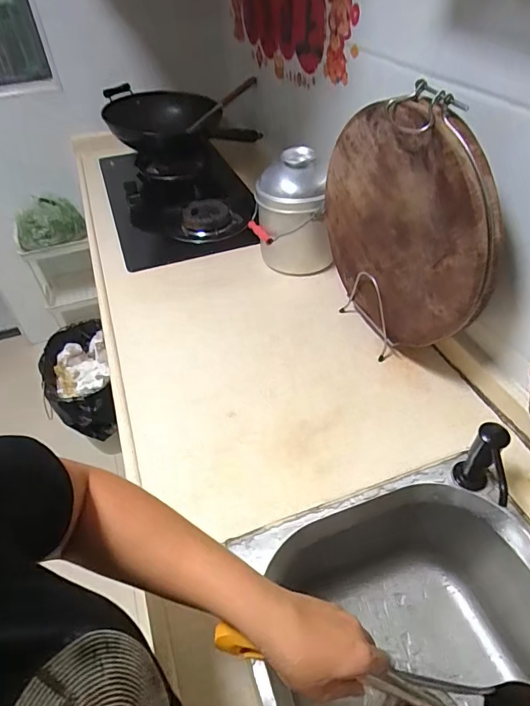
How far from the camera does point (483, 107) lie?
0.663 m

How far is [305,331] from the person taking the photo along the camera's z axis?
2.880ft

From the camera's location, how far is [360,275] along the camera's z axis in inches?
31.68

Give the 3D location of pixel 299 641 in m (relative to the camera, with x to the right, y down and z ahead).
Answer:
(0.027, 0.228, 0.343)

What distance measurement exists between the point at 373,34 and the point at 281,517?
0.950 metres

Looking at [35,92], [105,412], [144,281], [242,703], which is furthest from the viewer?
[35,92]

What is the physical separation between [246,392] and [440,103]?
0.501 metres

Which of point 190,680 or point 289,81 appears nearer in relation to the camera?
point 190,680

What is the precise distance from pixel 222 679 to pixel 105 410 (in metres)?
0.596

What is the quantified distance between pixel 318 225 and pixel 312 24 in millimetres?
542

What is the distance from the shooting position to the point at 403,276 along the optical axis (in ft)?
2.295

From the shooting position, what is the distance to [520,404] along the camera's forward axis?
0.685 m

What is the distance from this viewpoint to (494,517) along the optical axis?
0.597 m

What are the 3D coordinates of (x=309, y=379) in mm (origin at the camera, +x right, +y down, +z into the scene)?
(79, 48, 766)

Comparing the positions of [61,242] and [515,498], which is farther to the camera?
[61,242]

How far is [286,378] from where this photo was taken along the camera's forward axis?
2.502ft

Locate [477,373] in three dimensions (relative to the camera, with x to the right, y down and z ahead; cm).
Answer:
(35.7, 3.5, 72.8)

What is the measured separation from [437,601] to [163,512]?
52.9cm

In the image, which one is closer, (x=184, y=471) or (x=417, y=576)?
(x=184, y=471)

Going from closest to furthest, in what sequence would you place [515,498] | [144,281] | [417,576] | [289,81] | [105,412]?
[515,498]
[417,576]
[105,412]
[144,281]
[289,81]

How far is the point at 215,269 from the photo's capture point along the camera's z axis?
3.422 feet

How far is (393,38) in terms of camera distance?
3.014 feet

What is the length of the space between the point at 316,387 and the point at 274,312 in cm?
23.2
